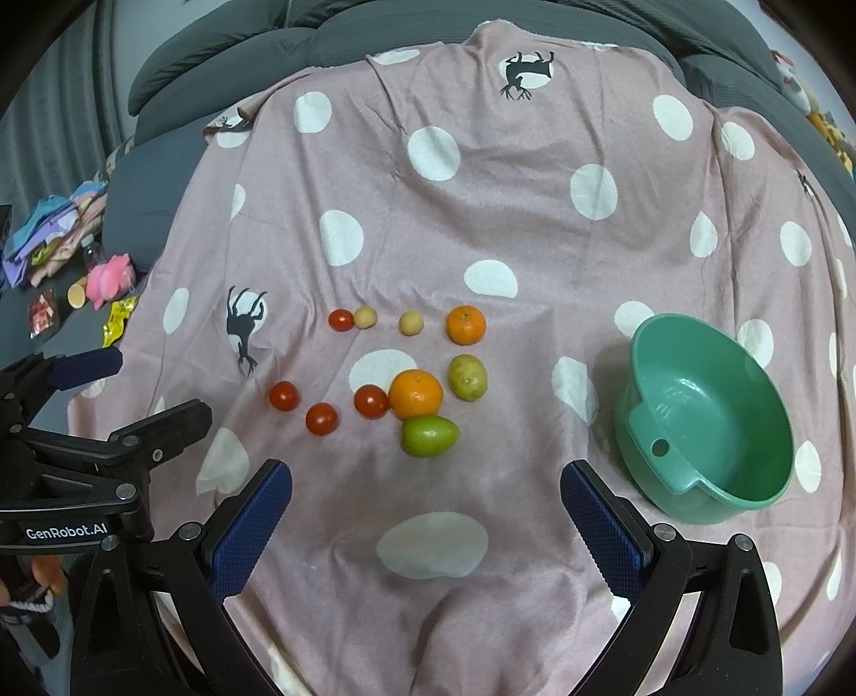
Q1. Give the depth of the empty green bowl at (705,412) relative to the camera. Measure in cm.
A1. 24.5 cm

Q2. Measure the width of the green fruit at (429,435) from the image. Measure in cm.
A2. 4.5 cm

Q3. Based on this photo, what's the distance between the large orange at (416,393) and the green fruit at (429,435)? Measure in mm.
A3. 38 mm

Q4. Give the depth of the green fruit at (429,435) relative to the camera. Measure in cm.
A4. 24.7 cm

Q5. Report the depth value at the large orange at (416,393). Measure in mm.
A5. 268 mm

